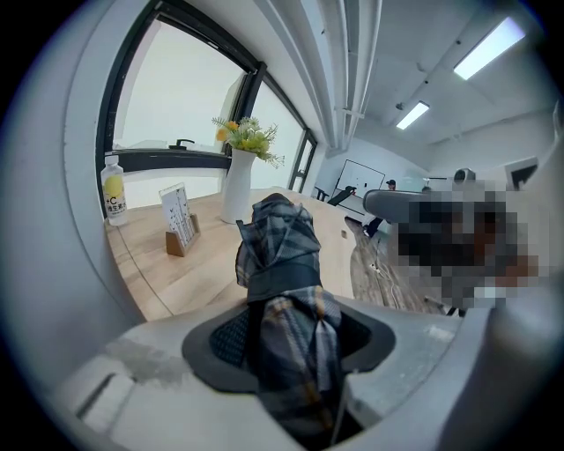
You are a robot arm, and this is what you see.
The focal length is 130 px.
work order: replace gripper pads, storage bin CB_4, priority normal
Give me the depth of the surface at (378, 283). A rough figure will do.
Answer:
1.4 m
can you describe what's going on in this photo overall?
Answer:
a gripper is up close to a folded plaid umbrella in a bright indoor room. behind it there's a long table by the windows with a flower vase, a bottle and a small card in a stand. a whiteboard is visible further back, and part of the right side is pixelated.
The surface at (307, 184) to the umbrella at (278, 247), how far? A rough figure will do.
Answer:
3.2 m
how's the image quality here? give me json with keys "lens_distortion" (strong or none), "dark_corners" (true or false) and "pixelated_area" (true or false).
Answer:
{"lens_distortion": "strong", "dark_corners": true, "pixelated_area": true}
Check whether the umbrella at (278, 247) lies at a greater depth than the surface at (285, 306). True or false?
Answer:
true
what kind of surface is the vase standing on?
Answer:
it's standing on a light wooden tabletop that runs along the windows.
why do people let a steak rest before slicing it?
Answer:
resting helps the meat hold on to its juices so less runs out when you cut it.
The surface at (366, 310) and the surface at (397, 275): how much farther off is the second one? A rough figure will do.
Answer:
1.6 m
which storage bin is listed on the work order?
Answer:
the work order lists storage bin CB_4.
